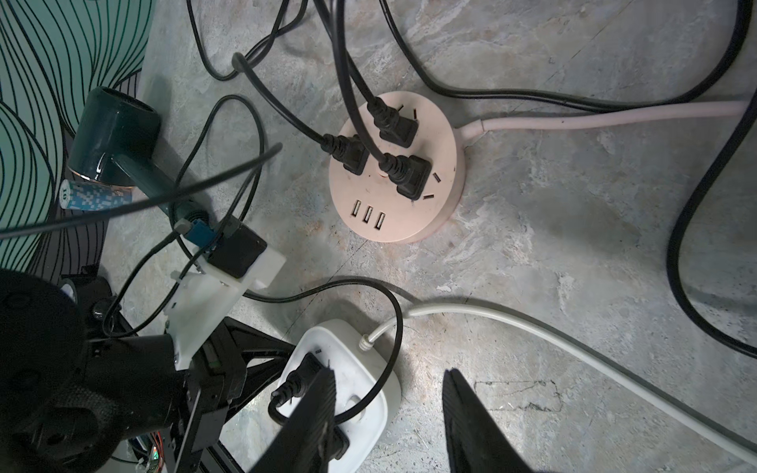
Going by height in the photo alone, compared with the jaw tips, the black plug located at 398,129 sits higher.
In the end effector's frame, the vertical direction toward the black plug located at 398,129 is up.
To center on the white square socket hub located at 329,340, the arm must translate left.
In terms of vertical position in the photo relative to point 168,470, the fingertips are further up.
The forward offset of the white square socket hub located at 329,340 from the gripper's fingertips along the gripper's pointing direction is 9.8 cm.
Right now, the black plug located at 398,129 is 14.9 cm from the gripper tips.
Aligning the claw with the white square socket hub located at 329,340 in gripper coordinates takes 4.7 cm left and 8.5 cm down.
